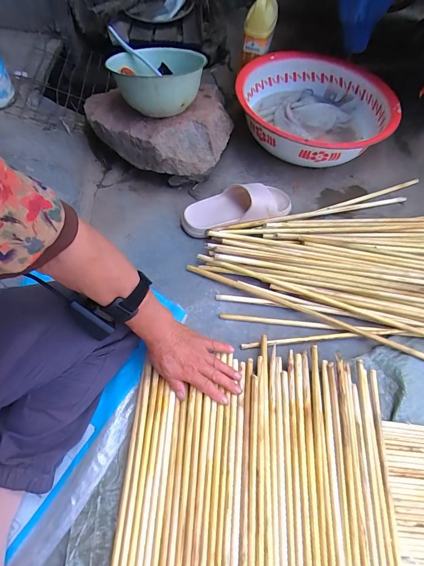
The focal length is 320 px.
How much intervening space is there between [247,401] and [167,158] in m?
0.512

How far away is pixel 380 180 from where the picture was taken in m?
0.806

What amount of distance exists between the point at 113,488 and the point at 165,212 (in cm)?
52.8

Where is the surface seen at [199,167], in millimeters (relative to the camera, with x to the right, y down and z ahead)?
(-28, -254, 697)

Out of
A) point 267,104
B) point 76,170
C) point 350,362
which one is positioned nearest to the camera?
point 350,362

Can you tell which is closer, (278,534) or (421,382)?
(278,534)

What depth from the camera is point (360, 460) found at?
464 mm

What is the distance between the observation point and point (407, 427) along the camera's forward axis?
19.61 inches

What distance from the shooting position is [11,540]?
0.418 metres

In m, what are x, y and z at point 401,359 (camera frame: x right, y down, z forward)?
(0.332, 0.133, 0.556)

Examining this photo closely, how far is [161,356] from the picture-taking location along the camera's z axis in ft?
1.510

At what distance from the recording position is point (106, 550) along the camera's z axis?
41.1 cm

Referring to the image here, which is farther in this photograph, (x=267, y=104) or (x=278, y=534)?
(x=267, y=104)

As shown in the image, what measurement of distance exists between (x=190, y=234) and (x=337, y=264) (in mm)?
308

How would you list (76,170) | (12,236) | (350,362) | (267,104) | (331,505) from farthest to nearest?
1. (267,104)
2. (76,170)
3. (350,362)
4. (331,505)
5. (12,236)

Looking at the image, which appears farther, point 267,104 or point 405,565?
point 267,104

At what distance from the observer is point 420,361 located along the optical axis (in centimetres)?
55.8

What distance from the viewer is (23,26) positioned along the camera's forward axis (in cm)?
92.0

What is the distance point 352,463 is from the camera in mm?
458

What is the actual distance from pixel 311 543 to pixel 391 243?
0.561m

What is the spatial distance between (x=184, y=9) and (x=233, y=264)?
865 mm

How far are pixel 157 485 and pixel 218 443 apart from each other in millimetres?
102

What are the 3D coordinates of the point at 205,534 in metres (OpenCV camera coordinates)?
(-0.009, 0.333, 0.420)
